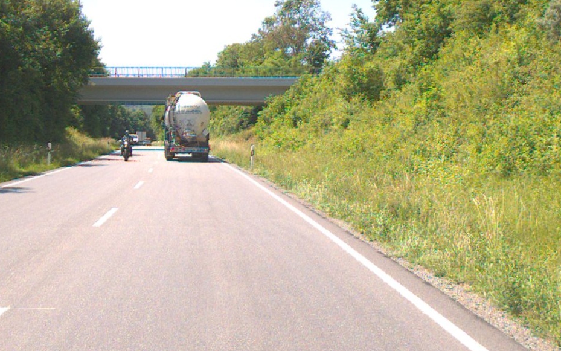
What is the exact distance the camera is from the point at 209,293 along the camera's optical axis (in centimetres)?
948

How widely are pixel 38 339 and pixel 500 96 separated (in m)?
25.4

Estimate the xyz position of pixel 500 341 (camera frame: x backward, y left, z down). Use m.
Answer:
(-7.41, -1.63, 1.17)

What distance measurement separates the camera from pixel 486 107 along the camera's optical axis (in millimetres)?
31364

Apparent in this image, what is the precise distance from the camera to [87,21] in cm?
7664

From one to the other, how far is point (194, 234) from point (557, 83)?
12090 mm

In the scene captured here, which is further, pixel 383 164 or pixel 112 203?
pixel 383 164

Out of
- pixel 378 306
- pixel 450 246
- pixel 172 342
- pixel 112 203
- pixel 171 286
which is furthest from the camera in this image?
pixel 112 203

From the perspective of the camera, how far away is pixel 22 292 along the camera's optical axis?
363 inches

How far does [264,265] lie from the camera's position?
37.9 ft

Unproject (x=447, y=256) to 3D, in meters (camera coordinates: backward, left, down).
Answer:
(-12.01, -2.02, 0.93)

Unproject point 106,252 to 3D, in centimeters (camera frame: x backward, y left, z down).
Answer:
(-1258, 226, 95)

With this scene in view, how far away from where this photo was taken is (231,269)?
1113 centimetres

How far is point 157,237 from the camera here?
571 inches

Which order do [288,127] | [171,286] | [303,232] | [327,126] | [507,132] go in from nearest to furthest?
1. [171,286]
2. [303,232]
3. [507,132]
4. [327,126]
5. [288,127]

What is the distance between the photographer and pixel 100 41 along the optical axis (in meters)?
76.1

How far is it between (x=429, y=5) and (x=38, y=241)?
4596 centimetres

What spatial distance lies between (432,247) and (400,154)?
68.1 ft

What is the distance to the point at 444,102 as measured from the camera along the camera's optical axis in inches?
1560

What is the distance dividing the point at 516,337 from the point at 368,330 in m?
1.13

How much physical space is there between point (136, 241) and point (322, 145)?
128 feet

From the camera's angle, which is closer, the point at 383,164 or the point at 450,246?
the point at 450,246

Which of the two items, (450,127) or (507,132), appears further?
(450,127)
